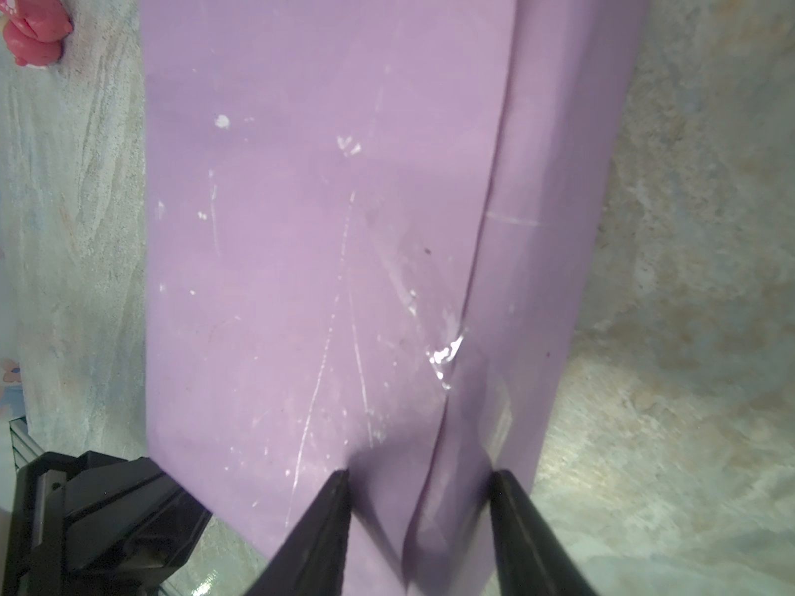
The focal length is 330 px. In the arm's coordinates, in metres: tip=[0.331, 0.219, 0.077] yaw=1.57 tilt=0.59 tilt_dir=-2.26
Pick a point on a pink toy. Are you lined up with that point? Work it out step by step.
Pink toy: pixel (34, 23)
Where the gripper would land: (418, 489)
Gap right in the picture ≈ -0.357 m
Gap up in the picture ≈ 0.233 m
Picture right, in the arm's axes = (cos(yaw), sin(yaw)) = (cos(1.57), sin(1.57)) = (0.001, 1.000)
Picture up, in the arm's axes = (-sin(yaw), cos(yaw)) = (-1.000, 0.001)
Move = gap right × picture right + gap up × picture up = -0.357 × (0.001, 1.000) + 0.233 × (-1.000, 0.001) = (-0.233, -0.357) m
Target = tip + move = (0.331, 0.219) + (-0.233, -0.357) = (0.098, -0.138) m
Distance to move = √((-0.233)² + (-0.357)²) = 0.426 m
Lined up (within 0.02 m)? 0.426 ≥ 0.02, so no
